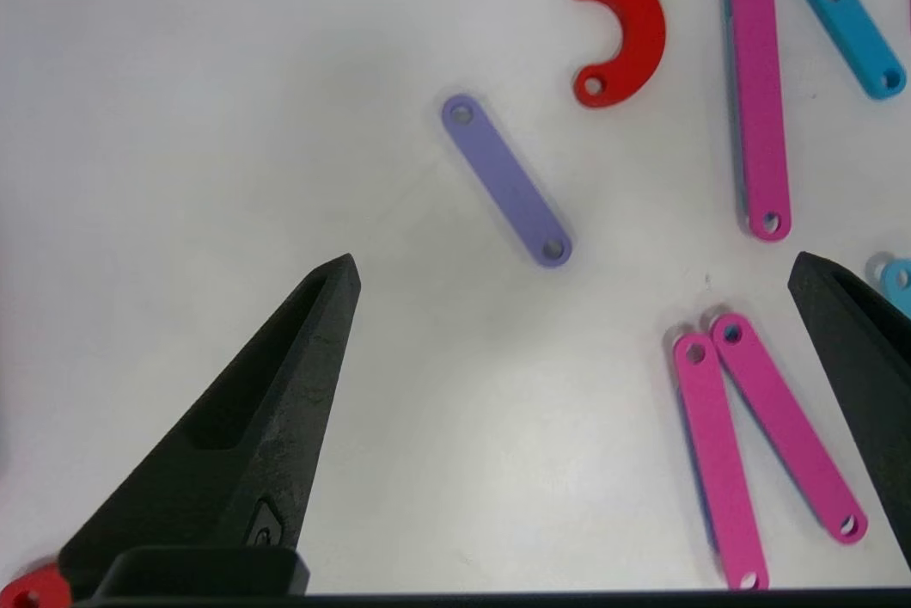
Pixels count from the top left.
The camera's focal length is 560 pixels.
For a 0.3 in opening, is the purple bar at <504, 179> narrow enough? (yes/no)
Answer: no
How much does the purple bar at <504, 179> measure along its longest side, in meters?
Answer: 0.088 m
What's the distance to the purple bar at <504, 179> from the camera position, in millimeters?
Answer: 245 mm
